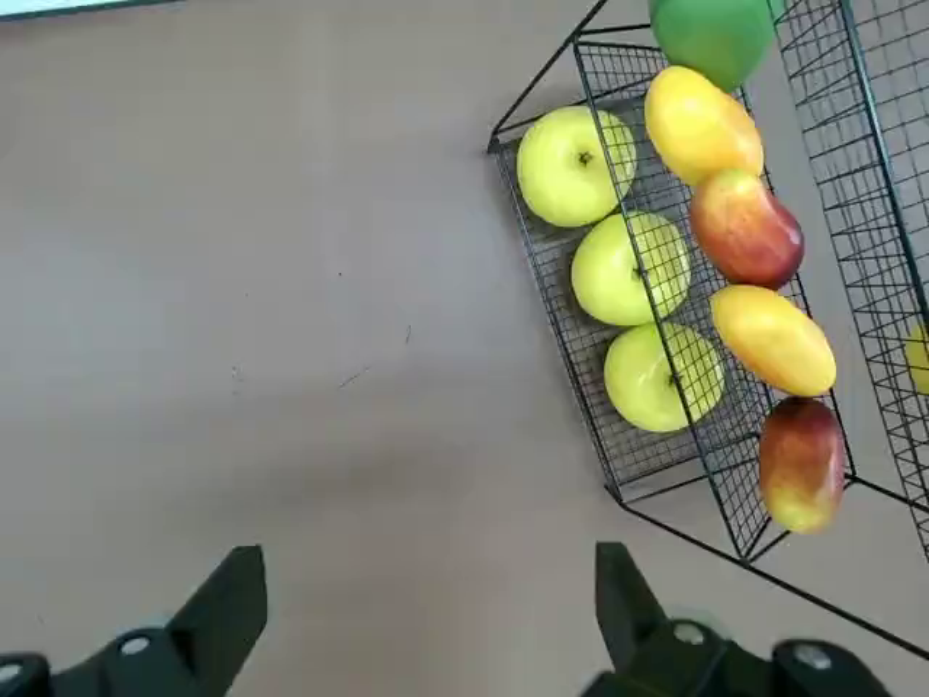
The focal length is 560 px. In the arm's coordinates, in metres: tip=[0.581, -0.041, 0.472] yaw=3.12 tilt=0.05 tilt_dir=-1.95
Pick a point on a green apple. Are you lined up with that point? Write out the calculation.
Green apple: pixel (562, 167)
Where the gripper would land: (452, 373)
Gap right in the picture ≈ 0.101 m
Gap up in the picture ≈ 0.194 m
Picture right, in the arm's axes = (cos(yaw), sin(yaw)) = (cos(3.12), sin(3.12)) = (-1.000, 0.022)
Picture up, in the arm's axes = (-sin(yaw), cos(yaw)) = (-0.022, -1.000)
Move = gap right × picture right + gap up × picture up = 0.101 × (-1.000, 0.022) + 0.194 × (-0.022, -1.000) = (-0.105, -0.192) m
New position = tip + move = (0.581, -0.041) + (-0.105, -0.192) = (0.476, -0.233) m
Length of the move = √((-0.105)² + (-0.192)²) = 0.219 m
Lined up (within 0.02 m)? 0.219 ≥ 0.02, so no
